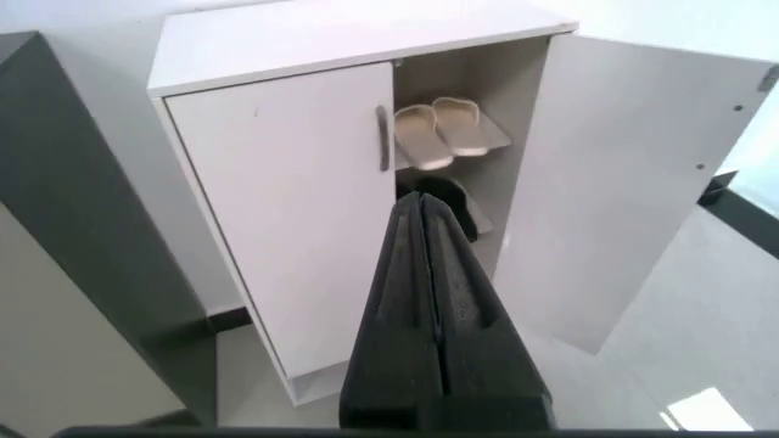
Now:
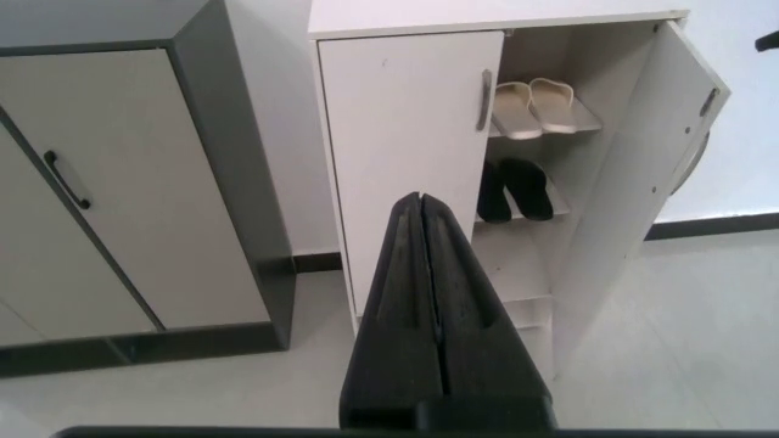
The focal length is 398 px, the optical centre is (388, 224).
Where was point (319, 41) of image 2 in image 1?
[166, 98]
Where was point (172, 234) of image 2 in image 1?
[25, 344]
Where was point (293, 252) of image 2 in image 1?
[208, 311]
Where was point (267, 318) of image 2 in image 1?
[177, 402]
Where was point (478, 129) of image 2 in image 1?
[383, 169]
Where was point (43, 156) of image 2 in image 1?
out of view
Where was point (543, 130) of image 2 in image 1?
[454, 156]
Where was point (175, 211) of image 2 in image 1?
[22, 317]
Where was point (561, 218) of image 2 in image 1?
[487, 236]
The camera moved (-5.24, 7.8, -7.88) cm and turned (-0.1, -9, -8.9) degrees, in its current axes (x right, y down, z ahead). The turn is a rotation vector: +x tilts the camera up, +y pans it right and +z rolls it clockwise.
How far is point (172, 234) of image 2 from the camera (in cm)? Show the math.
Match in image 1: (25, 344)
Lens distortion: small
With the camera's turn undone = (25, 344) rotated by (0.1, 9, 8.9) degrees = (114, 283)
Shift in x = 114 - 172 = -58 px
Pixels from centre = 114 - 388 = -274 px
Depth = (focal length · move right - pixels from centre · move ahead) / shift = (398 · (-5.24) - (-274) · (-7.88)) / (-58) = (-2085.52 - 2159.12) / (-58) = -4244.64 / (-58) = 73.2 cm
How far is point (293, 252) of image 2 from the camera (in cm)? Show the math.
Match in image 1: (208, 311)
Lens distortion: small
With the camera's turn undone = (208, 311) rotated by (0.1, 9, 8.9) degrees = (268, 283)
Shift in y = 283 - 252 = 31 px
Pixels from centre = 283 - 224 = 59 px
Depth = (focal length · move down - pixels from centre · move ahead) / shift = (398 · 7.8 - 59 · (-7.88)) / 31 = (3104.4 - (-464.92)) / 31 = 3569.32 / 31 = 115.1 cm
